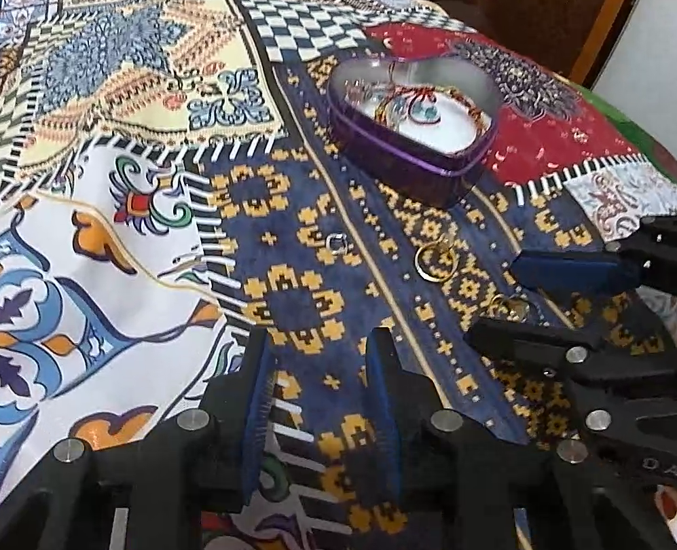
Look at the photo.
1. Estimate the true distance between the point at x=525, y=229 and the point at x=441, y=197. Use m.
0.048 m
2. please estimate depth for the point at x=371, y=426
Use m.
0.135 m
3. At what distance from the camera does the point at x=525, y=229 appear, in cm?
19.6 cm
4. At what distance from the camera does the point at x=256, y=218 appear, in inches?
7.5 in
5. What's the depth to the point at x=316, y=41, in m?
0.284 m
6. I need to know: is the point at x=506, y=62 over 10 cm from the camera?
yes
